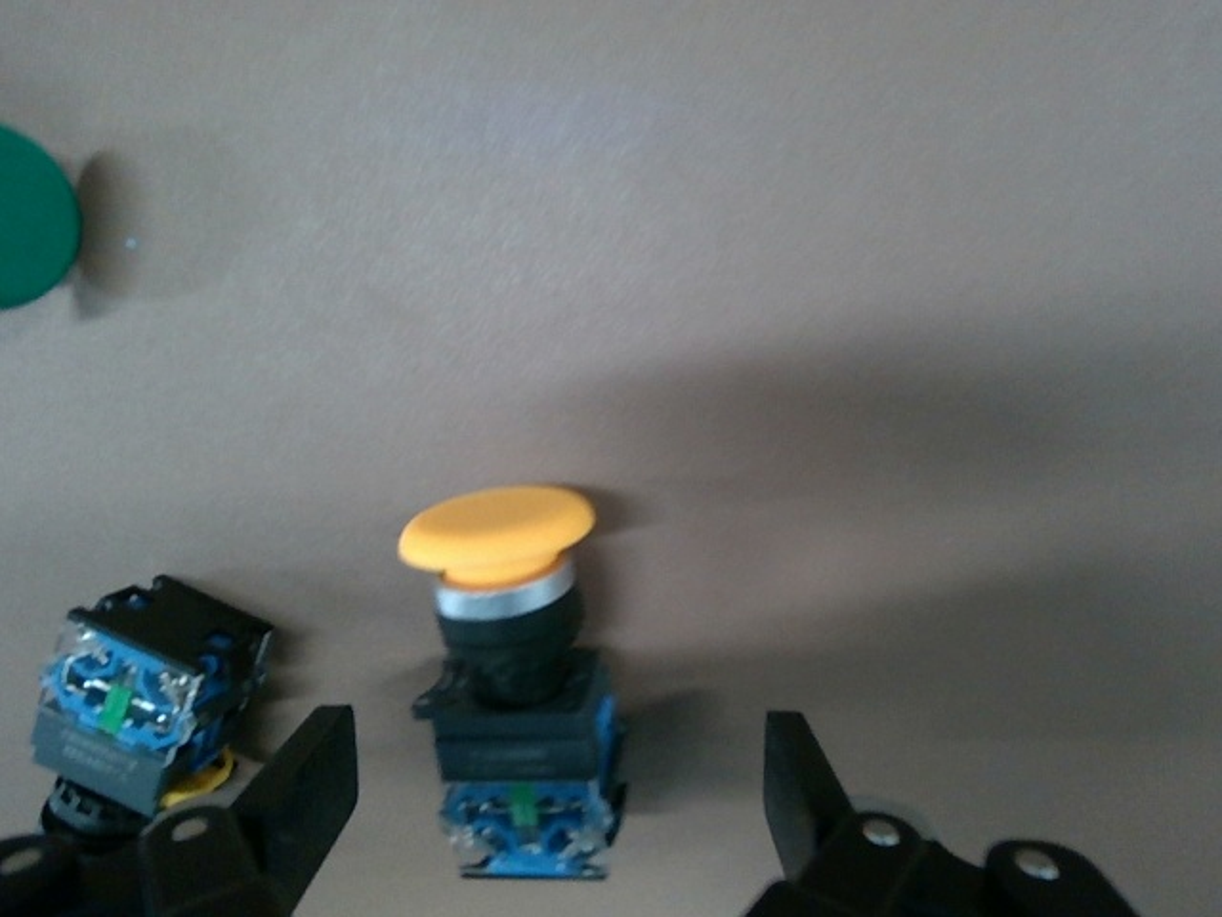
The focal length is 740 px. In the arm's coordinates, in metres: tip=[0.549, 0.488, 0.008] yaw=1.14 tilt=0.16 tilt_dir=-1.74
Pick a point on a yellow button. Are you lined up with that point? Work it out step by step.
Yellow button: at (503, 660)
Where the gripper would land: (567, 730)
Error right in the picture ≈ -0.009 m
Error up in the picture ≈ 0.024 m
Picture right, in the arm's axes = (cos(yaw), sin(yaw)) = (cos(1.14), sin(1.14)) = (0.418, 0.909)
Picture up, in the arm's axes = (-sin(yaw), cos(yaw)) = (-0.909, 0.418)
Move = error right × picture right + error up × picture up = -0.009 × (0.418, 0.909) + 0.024 × (-0.909, 0.418) = (-0.026, 0.002) m
Target = tip + move = (0.549, 0.488) + (-0.026, 0.002) = (0.523, 0.490) m
Length of the move = √((-0.026)² + 0.002²) = 0.026 m
Lined up (within 0.02 m)? 0.026 ≥ 0.02, so no
